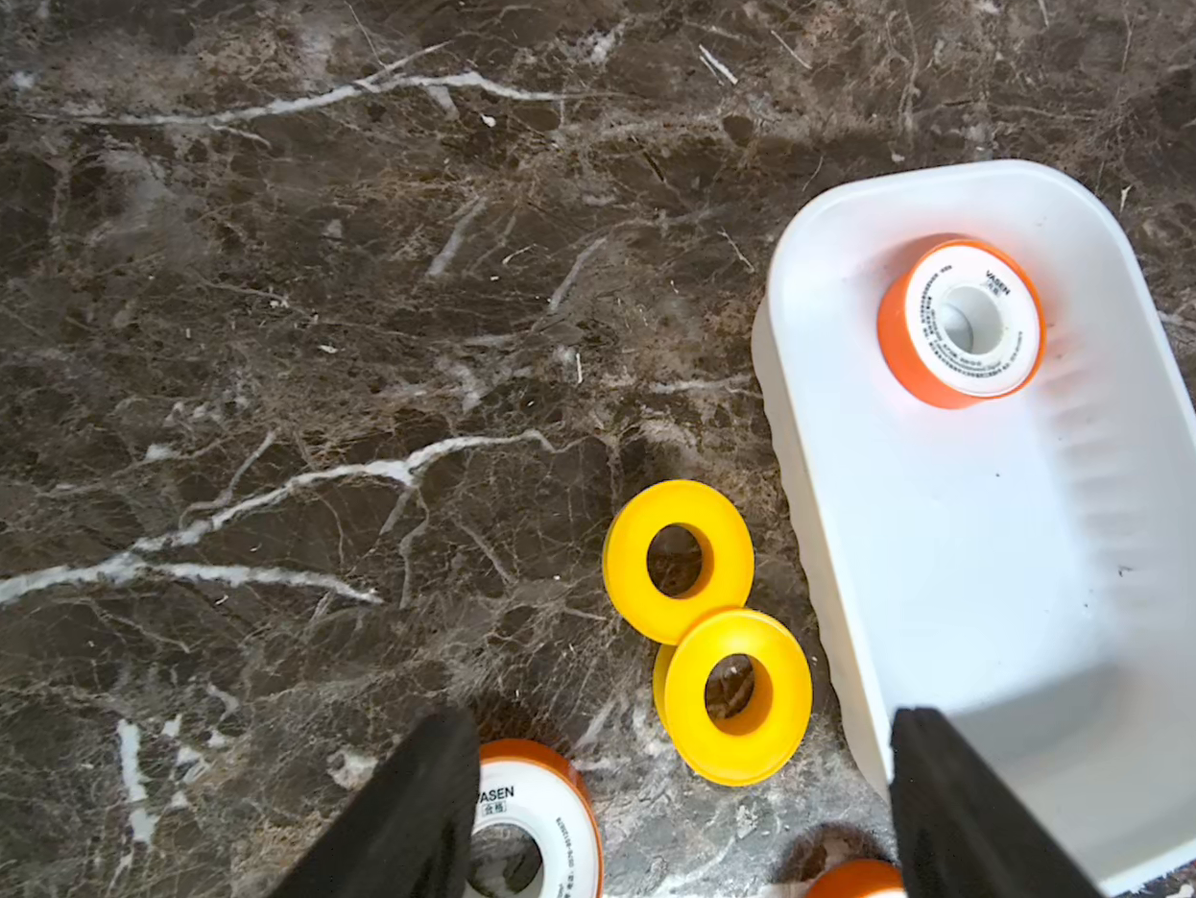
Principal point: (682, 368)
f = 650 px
Locate the spool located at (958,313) in 3D relative to the camera. Output x, y, z in cm, where the axes are x right, y down, z forward. Answer: (12.9, -2.6, 29.9)
